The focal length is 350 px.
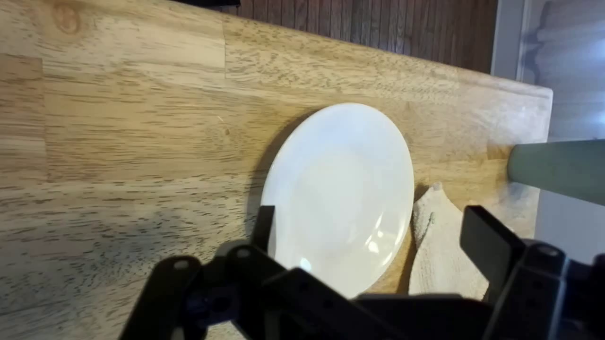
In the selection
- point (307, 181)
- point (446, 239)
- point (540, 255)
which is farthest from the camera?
point (446, 239)

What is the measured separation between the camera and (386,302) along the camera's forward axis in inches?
3.69

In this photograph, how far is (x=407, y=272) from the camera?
0.378 meters

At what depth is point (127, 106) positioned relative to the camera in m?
0.202

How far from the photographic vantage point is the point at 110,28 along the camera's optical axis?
0.631 ft

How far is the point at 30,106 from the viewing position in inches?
6.92

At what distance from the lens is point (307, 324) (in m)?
0.081

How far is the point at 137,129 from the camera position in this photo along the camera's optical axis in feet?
0.675

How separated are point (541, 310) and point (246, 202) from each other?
0.649 feet

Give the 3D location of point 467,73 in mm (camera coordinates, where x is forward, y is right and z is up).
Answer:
(403, 189, 114)

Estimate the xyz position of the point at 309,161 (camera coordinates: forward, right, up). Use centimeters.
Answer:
(27.6, 0.4, 0.8)

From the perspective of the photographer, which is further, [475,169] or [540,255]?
[475,169]

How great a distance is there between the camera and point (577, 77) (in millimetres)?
1700

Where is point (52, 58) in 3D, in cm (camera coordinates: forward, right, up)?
(17.9, -13.0, 5.8)

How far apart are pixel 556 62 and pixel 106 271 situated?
2198 millimetres

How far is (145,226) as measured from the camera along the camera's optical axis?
0.214 m

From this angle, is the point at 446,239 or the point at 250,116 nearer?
the point at 250,116

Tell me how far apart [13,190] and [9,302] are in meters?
0.059

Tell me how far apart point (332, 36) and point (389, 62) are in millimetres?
1147

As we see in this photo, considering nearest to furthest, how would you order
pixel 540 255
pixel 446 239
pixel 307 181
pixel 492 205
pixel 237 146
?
pixel 540 255, pixel 237 146, pixel 307 181, pixel 446 239, pixel 492 205

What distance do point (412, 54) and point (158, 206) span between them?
5.494ft

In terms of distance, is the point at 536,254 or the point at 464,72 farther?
the point at 464,72

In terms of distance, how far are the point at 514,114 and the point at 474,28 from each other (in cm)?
175.0
